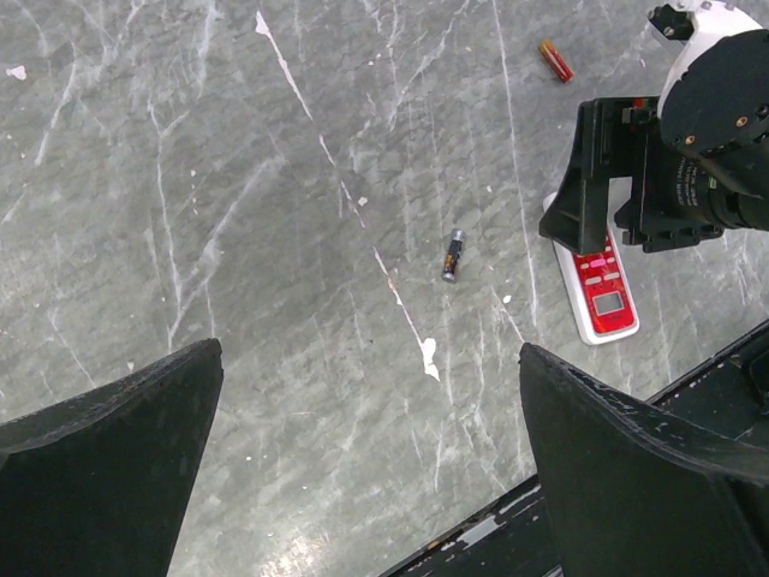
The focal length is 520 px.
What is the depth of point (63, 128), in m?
0.364
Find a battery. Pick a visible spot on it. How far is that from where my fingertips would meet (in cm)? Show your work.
Where the fingertips would meet: pixel (367, 352), depth ≈ 14.9 cm
Battery: pixel (448, 275), depth ≈ 41.2 cm
Ahead = object depth - fingertip depth = 41.2 - 14.9 = 26.3 cm
Right of the fingertips ≈ 5.3 cm
Down from the fingertips ≈ -3.0 cm
Total distance = √(ahead² + right² + down²) = √(26.3² + 5.3² + (-3.0)²) = 27.0 cm
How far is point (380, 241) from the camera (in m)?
0.410
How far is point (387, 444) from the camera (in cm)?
38.5
